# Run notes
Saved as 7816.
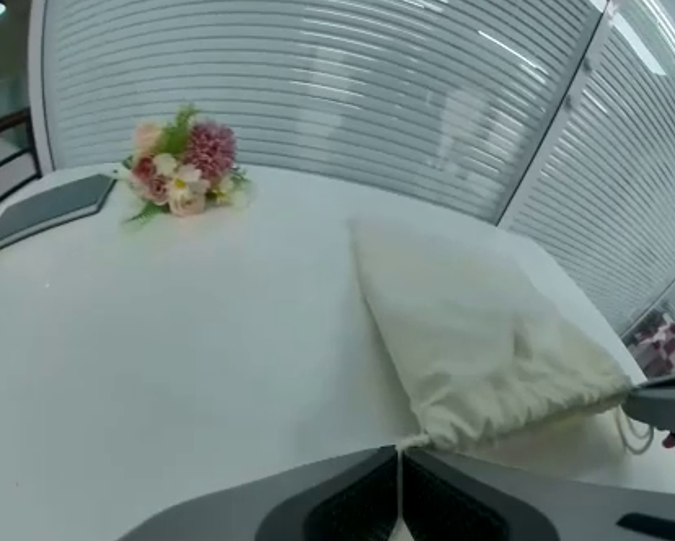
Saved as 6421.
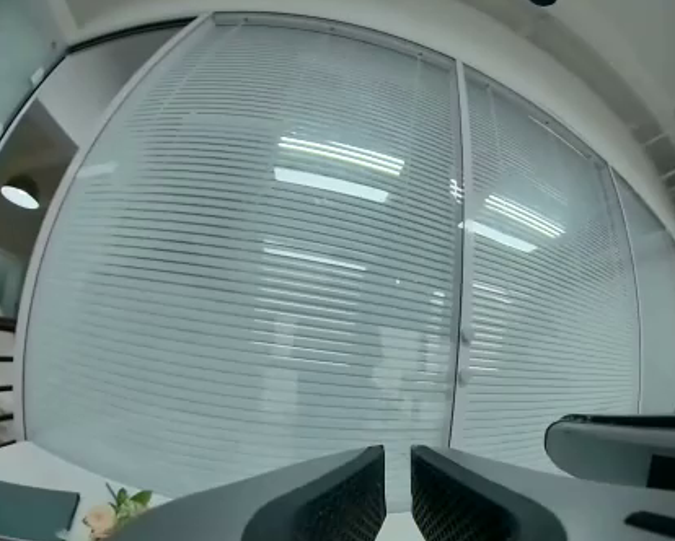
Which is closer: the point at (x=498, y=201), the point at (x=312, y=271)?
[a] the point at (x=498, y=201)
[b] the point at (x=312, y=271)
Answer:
b
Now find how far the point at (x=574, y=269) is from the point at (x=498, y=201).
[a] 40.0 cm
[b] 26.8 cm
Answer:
a
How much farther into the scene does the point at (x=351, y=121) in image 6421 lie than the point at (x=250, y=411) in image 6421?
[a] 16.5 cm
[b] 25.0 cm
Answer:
b
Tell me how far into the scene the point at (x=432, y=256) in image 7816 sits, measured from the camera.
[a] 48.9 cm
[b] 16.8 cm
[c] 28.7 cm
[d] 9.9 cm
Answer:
c
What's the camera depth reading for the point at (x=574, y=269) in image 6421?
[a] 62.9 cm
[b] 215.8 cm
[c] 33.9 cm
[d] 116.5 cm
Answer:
a
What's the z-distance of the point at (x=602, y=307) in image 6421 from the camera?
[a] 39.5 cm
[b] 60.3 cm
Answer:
b
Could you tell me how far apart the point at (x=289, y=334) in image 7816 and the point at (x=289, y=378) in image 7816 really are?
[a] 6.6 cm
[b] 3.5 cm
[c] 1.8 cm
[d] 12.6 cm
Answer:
b
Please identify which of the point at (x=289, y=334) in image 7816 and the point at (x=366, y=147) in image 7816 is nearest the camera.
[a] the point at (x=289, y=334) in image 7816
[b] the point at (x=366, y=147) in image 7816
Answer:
a
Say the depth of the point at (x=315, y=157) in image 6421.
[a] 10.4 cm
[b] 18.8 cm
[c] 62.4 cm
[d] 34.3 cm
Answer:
c
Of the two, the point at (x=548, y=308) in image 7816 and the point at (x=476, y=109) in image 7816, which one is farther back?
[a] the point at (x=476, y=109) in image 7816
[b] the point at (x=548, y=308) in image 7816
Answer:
a
